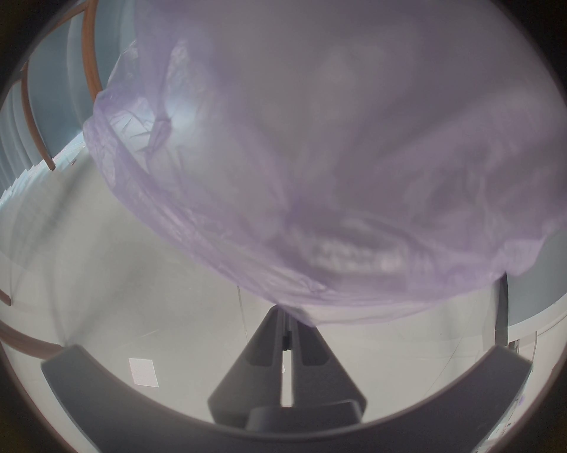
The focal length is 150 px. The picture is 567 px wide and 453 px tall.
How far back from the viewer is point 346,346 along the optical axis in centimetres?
16.7

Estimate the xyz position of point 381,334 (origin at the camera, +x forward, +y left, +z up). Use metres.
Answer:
(0.182, -0.151, -0.166)

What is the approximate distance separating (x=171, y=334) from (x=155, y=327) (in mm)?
21

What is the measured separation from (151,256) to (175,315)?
0.084 meters

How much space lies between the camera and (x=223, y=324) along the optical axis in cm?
15.0

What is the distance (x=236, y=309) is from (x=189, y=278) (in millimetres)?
69

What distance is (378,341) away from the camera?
17.6cm

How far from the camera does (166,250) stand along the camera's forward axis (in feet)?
0.567

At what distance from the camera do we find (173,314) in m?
0.138

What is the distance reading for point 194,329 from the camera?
0.138m

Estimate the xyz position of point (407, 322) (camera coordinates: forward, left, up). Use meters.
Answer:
(0.200, -0.223, -0.172)

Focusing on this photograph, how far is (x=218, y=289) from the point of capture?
169 millimetres

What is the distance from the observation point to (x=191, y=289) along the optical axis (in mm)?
159

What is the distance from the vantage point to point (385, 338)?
7.07 inches

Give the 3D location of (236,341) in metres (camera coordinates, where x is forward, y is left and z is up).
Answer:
(0.144, 0.053, -0.128)
